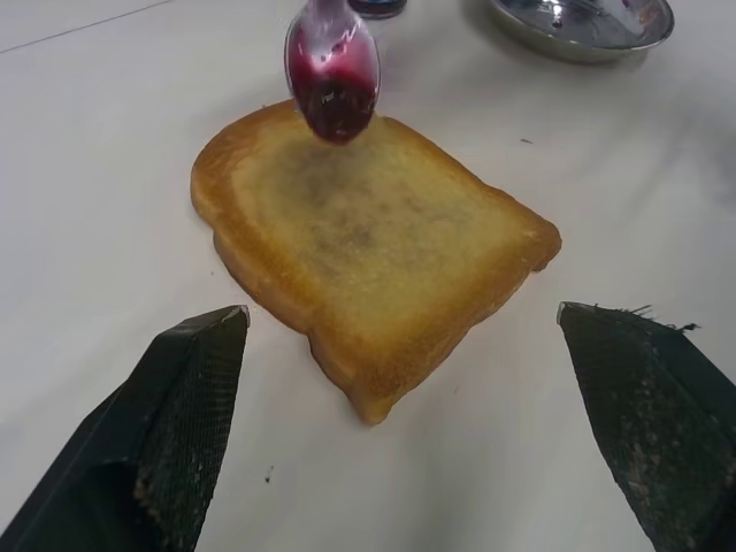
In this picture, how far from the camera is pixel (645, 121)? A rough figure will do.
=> 27 cm.
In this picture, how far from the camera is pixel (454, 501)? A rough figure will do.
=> 14 cm.
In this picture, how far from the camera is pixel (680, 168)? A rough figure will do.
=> 25 cm.
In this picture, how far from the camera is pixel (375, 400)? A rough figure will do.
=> 14 cm.
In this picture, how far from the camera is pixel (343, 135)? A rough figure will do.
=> 14 cm.
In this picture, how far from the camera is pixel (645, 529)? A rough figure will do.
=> 7 cm.
